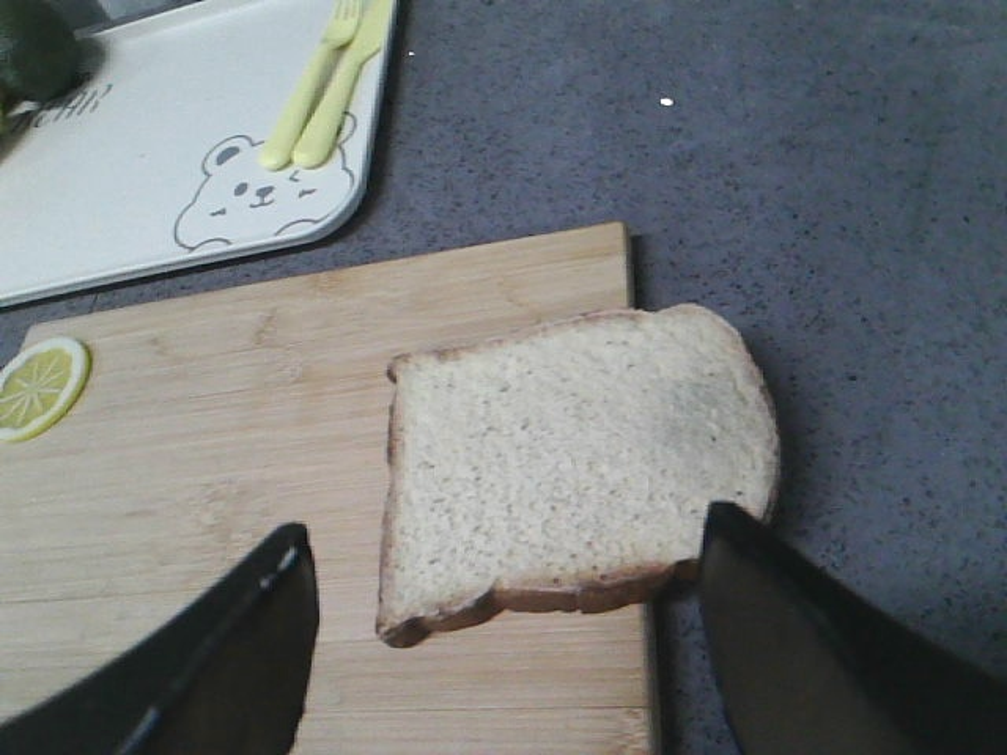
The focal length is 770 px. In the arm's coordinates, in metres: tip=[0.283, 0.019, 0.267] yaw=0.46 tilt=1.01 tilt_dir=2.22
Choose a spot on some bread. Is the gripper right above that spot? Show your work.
Bread: at (564, 452)
Going straight down, the gripper lands at: (667, 742)
Gap right in the image ≈ -0.020 m
Gap up in the image ≈ 0.088 m
Image right, in the arm's axes = (cos(yaw), sin(yaw)) = (cos(0.46), sin(0.46)) = (0.896, 0.444)
Image up, in the arm's axes = (-sin(yaw), cos(yaw)) = (-0.444, 0.896)
Move = gap right * image right + gap up * image up = -0.020 * (0.896, 0.444) + 0.088 * (-0.444, 0.896) = (-0.057, 0.070) m
New position = tip + move = (0.283, 0.019) + (-0.057, 0.070) = (0.226, 0.089) m
Distance to move = sqrt((-0.057)^2 + 0.070^2) = 0.090 m
Lined up (within 0.02 m)? 0.090 >= 0.02, so no
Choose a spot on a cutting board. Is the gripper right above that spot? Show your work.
Cutting board: at (228, 417)
Going straight down, the gripper lands at: (667, 742)
Gap right in the image ≈ -0.174 m
Gap up in the image ≈ 0.140 m
Image right, in the arm's axes = (cos(yaw), sin(yaw)) = (cos(0.46), sin(0.46)) = (0.896, 0.444)
Image up, in the arm's axes = (-sin(yaw), cos(yaw)) = (-0.444, 0.896)
Move = gap right * image right + gap up * image up = -0.174 * (0.896, 0.444) + 0.140 * (-0.444, 0.896) = (-0.218, 0.048) m
New position = tip + move = (0.283, 0.019) + (-0.218, 0.048) = (0.065, 0.067) m
Distance to move = sqrt((-0.218)^2 + 0.048^2) = 0.223 m
Lined up (within 0.02 m)? 0.223 >= 0.02, so no
